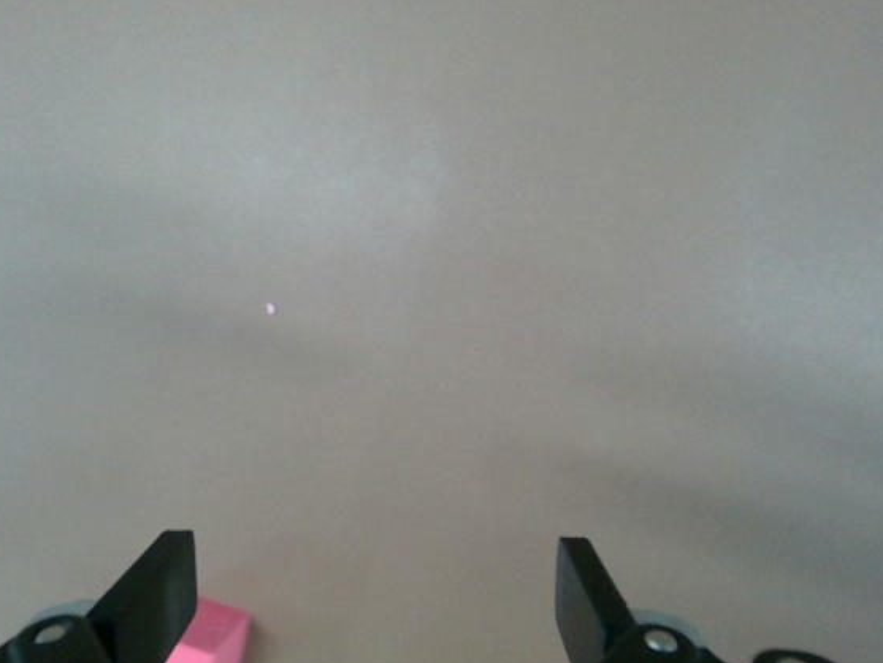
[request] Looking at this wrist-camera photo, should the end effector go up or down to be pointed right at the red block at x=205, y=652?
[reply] down
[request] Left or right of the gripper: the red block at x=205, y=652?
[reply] left
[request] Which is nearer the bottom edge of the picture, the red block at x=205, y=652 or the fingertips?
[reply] the red block at x=205, y=652
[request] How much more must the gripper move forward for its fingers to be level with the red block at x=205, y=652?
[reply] 26.7 cm
